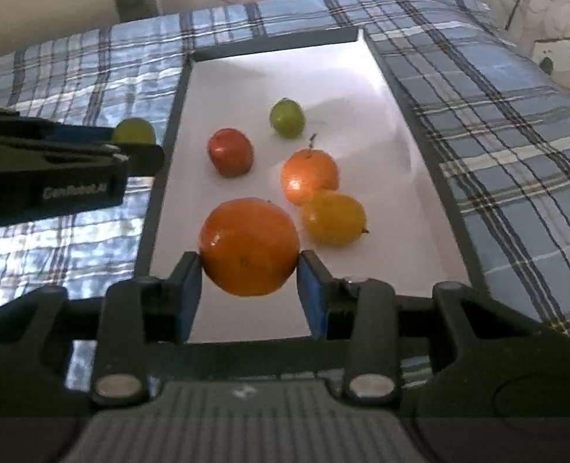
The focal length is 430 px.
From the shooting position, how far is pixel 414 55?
408 millimetres

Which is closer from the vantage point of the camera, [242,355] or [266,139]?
[242,355]

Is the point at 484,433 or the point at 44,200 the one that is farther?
the point at 44,200

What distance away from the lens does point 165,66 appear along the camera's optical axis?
17.71 inches

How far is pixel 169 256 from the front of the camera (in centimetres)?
25.7

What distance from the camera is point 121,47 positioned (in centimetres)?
47.2

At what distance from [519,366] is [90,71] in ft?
1.736

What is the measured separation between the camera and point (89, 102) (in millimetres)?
422

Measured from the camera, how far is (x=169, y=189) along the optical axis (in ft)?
0.942

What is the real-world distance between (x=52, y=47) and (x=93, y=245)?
0.344 meters

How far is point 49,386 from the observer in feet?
0.178

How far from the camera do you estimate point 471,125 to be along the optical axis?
0.331m

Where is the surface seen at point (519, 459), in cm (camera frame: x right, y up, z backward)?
(3.0, -3.0, -4.4)

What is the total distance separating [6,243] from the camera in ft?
0.992

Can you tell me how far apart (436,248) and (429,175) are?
4.5 centimetres

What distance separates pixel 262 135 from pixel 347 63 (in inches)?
4.82

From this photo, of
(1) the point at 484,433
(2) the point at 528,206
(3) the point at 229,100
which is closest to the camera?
(1) the point at 484,433

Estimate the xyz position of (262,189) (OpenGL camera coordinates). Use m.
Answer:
(-0.016, 0.030, -0.306)

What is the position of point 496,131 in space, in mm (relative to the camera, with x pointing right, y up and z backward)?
(177, 75, -322)

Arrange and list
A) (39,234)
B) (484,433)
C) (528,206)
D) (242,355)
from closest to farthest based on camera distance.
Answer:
(484,433) → (242,355) → (528,206) → (39,234)

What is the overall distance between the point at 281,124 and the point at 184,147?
0.078 meters

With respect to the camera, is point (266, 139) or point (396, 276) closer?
point (396, 276)

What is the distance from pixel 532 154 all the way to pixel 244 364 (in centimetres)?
26.1
